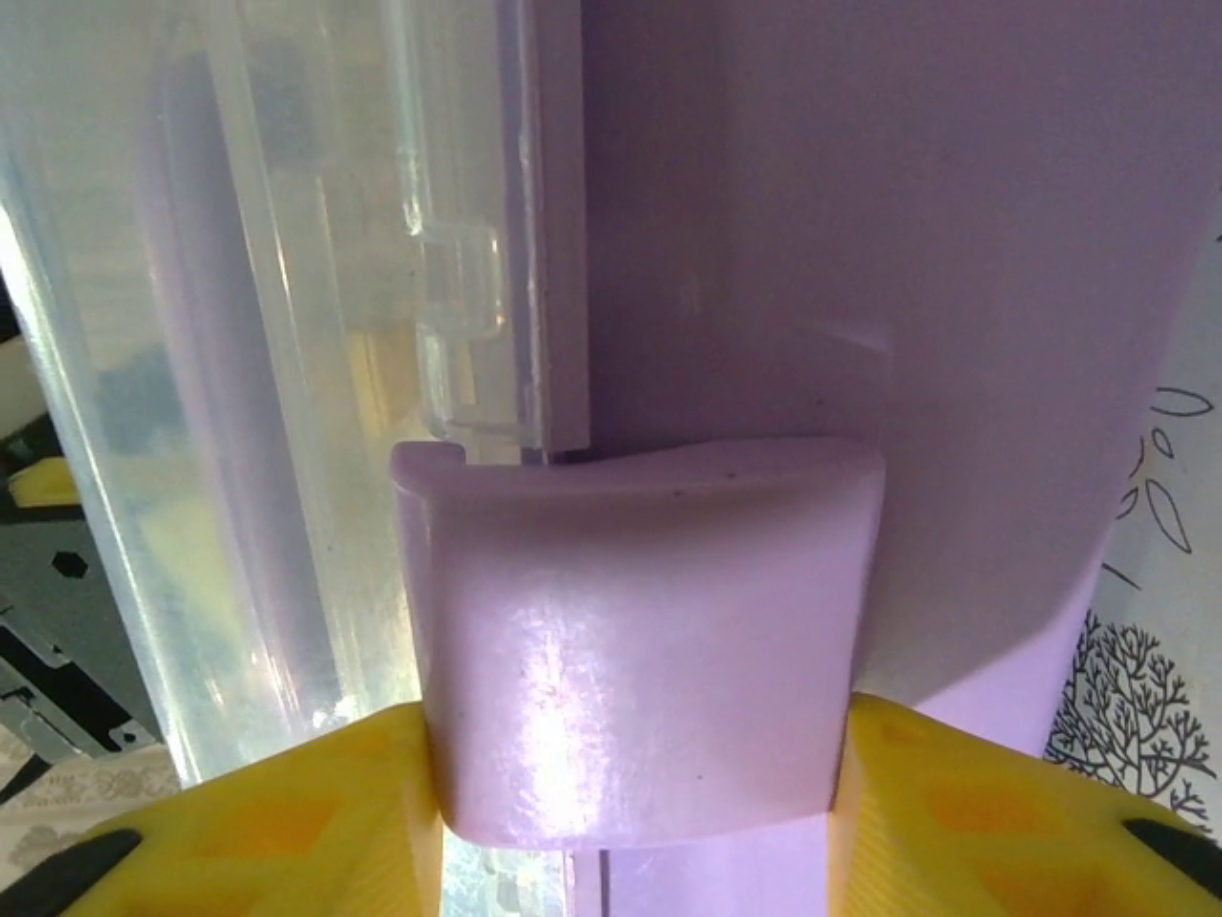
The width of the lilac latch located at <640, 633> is 0.04 metres.
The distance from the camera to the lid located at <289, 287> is 0.08 metres.
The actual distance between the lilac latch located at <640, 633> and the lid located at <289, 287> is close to 0.05 metres.
